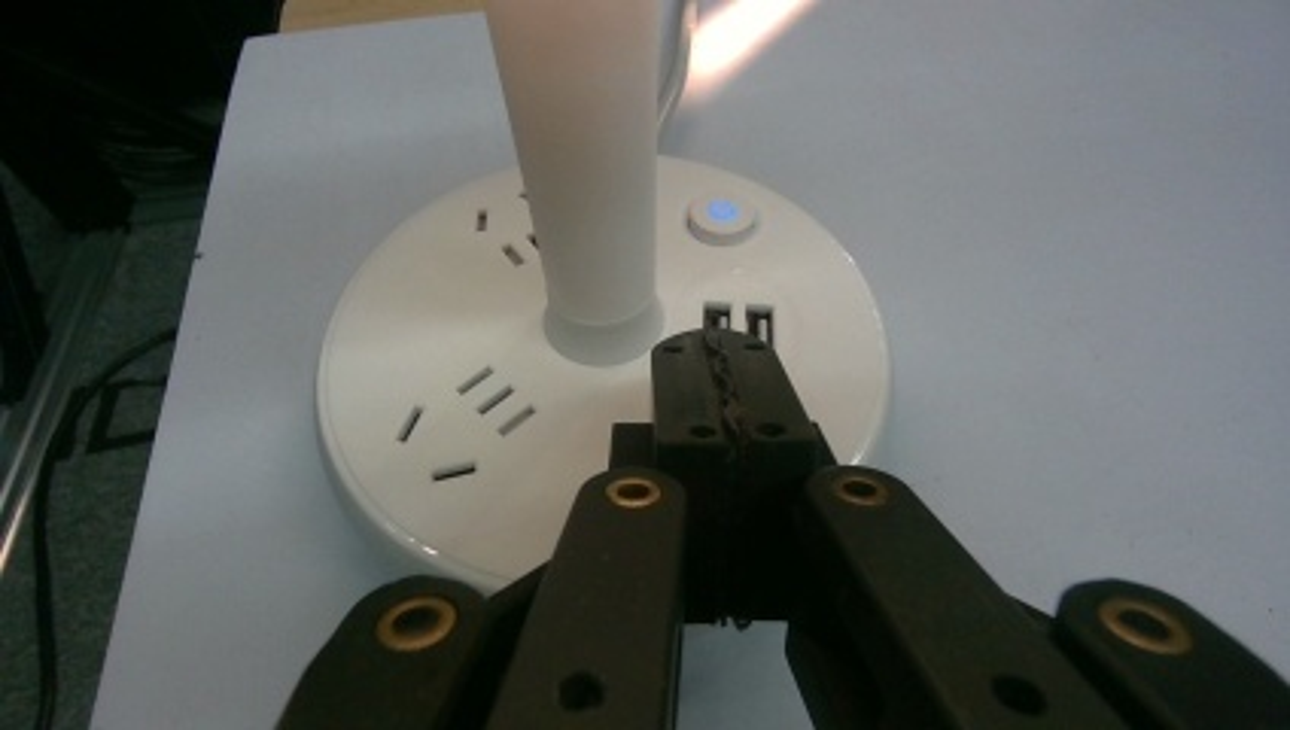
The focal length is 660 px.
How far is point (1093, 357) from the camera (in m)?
0.167
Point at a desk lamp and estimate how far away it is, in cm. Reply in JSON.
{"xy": [610, 247], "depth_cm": 10.9}
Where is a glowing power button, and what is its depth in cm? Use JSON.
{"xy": [722, 217], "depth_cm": 15.2}
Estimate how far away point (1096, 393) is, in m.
0.161
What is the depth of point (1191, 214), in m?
0.198
